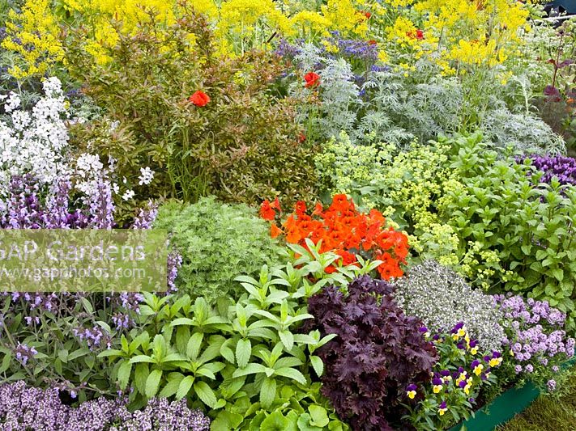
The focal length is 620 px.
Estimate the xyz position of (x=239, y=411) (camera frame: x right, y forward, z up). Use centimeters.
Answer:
(-20, 255, -81)

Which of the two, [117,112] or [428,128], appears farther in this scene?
[428,128]

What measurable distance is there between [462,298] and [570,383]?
930mm

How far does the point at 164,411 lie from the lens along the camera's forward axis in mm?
2451

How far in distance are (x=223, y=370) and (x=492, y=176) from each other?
8.05ft

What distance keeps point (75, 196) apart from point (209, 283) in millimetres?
1276

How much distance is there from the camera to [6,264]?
256 centimetres

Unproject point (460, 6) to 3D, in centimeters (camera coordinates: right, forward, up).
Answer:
(134, 479, 162)

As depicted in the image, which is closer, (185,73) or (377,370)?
(377,370)

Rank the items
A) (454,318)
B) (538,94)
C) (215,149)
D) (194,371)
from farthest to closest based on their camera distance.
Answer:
1. (538,94)
2. (215,149)
3. (454,318)
4. (194,371)

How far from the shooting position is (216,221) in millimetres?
3119

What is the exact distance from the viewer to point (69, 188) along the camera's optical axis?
2953 mm

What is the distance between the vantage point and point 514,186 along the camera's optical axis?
402 cm

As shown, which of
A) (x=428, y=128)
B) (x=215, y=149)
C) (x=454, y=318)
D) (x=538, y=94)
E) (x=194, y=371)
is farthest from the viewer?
(x=538, y=94)

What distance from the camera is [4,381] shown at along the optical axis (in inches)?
101

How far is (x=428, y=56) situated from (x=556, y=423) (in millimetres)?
3139

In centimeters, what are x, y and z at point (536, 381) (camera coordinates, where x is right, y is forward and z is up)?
(133, 332, -89)

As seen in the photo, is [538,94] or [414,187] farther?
[538,94]

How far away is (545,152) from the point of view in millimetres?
5280

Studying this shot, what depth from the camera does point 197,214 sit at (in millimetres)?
3115

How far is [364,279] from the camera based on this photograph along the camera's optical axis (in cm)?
299

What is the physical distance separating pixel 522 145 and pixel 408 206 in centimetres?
161

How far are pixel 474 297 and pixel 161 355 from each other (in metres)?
1.81
